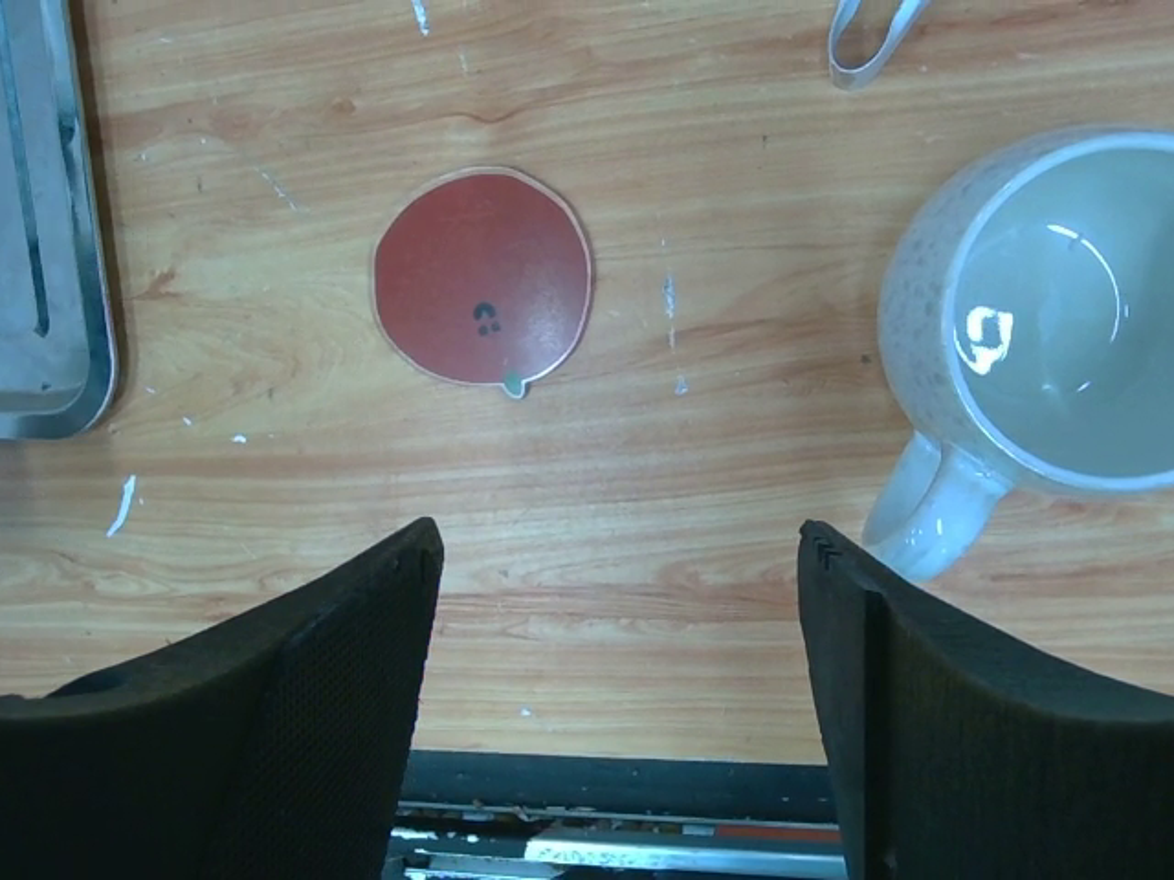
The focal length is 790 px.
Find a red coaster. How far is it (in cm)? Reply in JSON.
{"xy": [485, 274], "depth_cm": 29.3}
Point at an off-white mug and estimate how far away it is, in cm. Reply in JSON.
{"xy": [1105, 288], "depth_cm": 24.6}
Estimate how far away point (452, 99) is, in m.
0.286
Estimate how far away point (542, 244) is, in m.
0.287
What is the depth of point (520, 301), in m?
0.292
